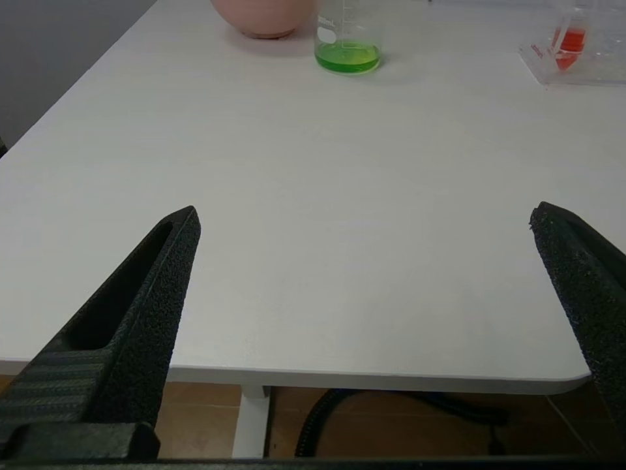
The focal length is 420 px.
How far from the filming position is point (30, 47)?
747 millimetres

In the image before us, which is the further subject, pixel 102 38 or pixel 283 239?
pixel 102 38

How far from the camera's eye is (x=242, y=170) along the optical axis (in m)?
0.340

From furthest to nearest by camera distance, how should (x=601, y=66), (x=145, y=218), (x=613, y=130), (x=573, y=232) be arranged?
(x=601, y=66)
(x=613, y=130)
(x=145, y=218)
(x=573, y=232)

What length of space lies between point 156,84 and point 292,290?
29.1 centimetres

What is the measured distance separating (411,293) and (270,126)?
207 millimetres

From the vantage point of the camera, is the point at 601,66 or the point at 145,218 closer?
the point at 145,218

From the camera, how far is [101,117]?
39.4 cm

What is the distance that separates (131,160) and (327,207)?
16.9 cm

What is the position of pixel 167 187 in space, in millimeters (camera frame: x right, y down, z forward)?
(-111, -37, 328)

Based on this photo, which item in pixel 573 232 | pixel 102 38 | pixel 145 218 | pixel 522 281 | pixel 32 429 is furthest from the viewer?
pixel 102 38

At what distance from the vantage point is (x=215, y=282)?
267mm

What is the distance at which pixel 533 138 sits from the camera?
369mm

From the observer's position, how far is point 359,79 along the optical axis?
43.8cm

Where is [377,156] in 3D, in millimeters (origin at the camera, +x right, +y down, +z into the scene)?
(55, -66, 352)

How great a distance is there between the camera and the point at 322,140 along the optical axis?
368mm

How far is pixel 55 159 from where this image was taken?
13.87 inches

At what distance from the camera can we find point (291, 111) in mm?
397

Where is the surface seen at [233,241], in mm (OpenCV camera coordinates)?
(-53, 4, 289)

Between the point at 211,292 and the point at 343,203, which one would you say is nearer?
the point at 211,292

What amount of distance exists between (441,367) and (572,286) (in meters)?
0.141

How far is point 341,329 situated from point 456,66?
35.4 centimetres

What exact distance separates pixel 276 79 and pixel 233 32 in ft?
0.427
